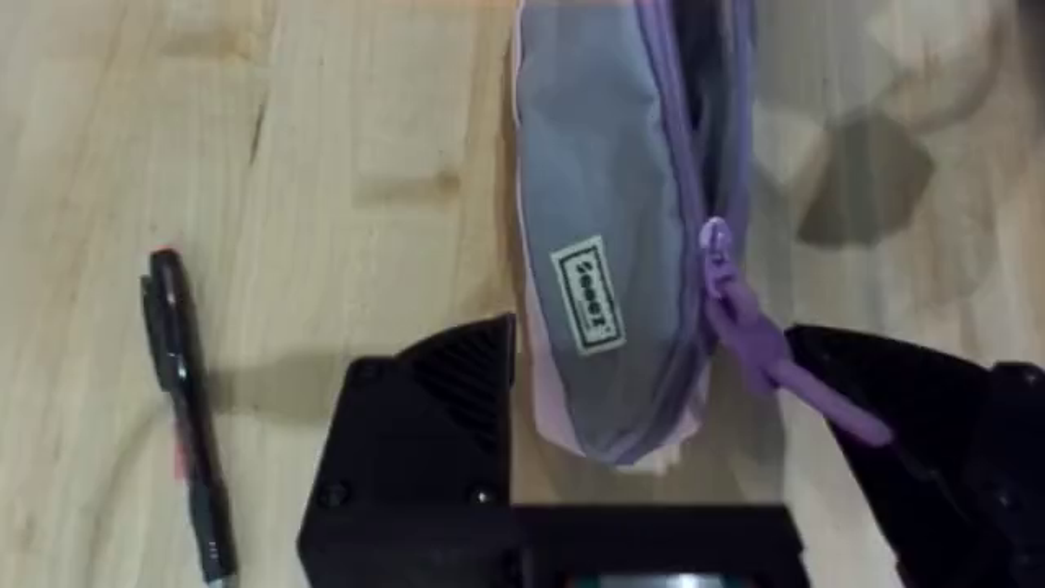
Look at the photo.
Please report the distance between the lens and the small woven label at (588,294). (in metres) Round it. 0.21 metres.
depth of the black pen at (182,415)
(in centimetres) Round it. 23 centimetres.
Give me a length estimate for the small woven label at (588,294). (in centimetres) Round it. 4 centimetres.
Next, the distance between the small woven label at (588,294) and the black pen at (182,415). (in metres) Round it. 0.16 metres.
